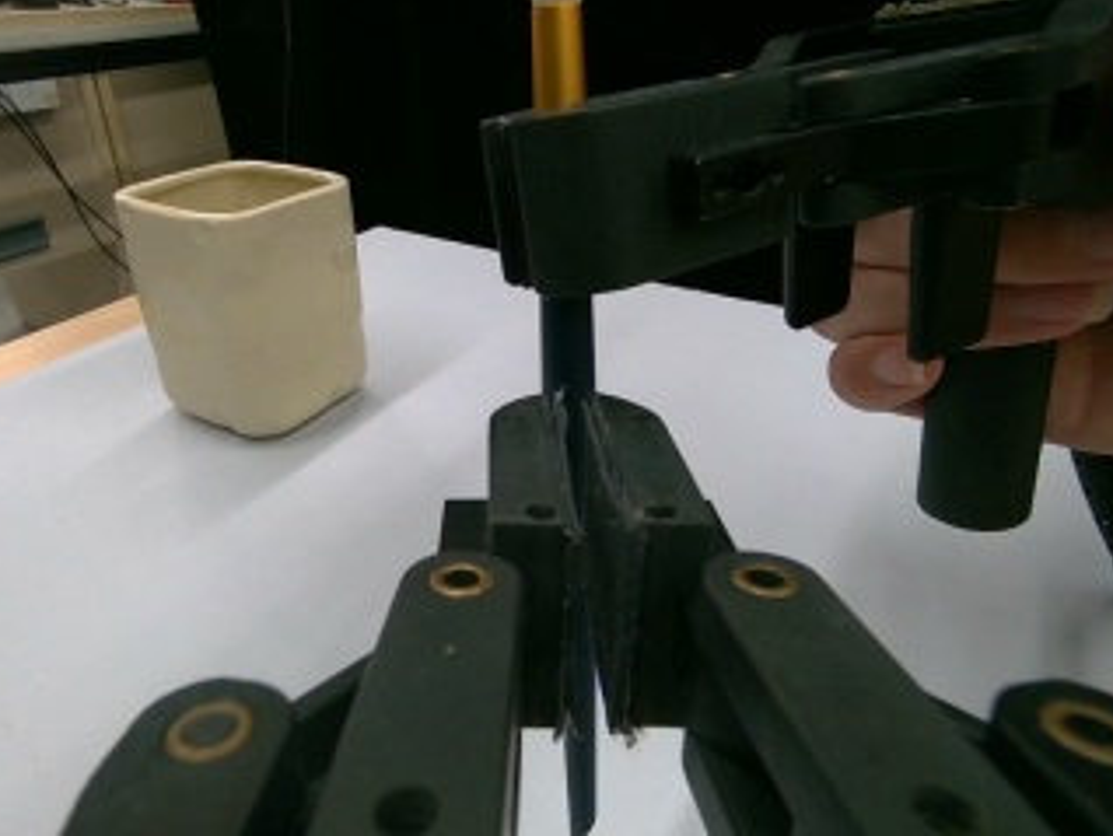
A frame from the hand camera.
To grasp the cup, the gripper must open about 94 millimetres.
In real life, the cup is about 136 millimetres long.
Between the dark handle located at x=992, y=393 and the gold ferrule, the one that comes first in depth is the gold ferrule.
